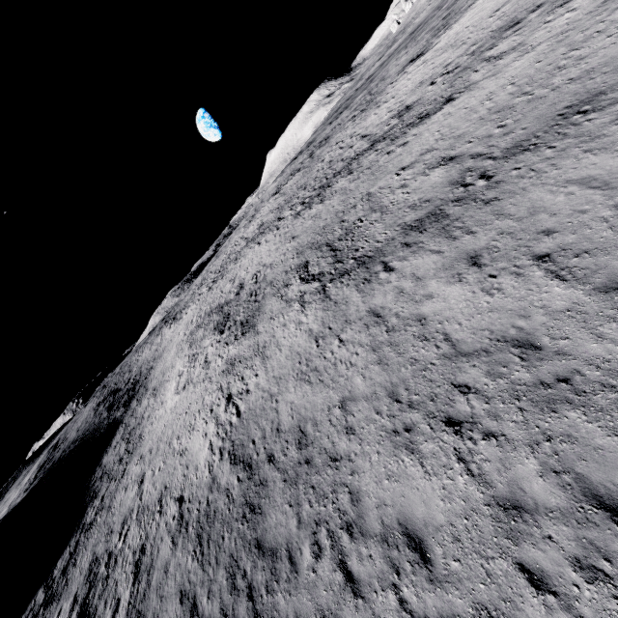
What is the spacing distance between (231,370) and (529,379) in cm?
1775

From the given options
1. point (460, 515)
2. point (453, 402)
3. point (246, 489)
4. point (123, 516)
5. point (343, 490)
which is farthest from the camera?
point (123, 516)

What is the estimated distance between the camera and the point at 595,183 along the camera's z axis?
9703mm

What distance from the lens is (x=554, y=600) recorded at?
5469 millimetres

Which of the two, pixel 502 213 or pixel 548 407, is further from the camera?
pixel 502 213

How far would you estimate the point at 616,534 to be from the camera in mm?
5434

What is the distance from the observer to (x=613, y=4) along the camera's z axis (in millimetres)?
13945

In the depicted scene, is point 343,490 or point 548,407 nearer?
point 548,407

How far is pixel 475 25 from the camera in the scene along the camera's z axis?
26.0 metres

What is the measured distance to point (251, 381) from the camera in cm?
1817

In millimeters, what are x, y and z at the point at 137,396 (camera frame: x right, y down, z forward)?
(-25117, 12806, 45281)

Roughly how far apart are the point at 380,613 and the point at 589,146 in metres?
15.4

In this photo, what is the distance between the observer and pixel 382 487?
8805 millimetres

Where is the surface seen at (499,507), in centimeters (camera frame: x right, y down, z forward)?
(416, 433, 675)

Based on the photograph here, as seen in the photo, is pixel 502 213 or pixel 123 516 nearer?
pixel 502 213

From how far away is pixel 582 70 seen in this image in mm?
13086

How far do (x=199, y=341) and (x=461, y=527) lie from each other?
32.5 meters

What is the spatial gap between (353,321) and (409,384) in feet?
15.9

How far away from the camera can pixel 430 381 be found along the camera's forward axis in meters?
9.74

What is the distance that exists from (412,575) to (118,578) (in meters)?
17.0

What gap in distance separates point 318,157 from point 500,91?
1386 inches

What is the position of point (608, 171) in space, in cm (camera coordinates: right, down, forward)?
(934, -429, 962)

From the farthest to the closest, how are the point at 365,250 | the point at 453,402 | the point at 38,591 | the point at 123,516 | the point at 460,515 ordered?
1. the point at 38,591
2. the point at 123,516
3. the point at 365,250
4. the point at 453,402
5. the point at 460,515
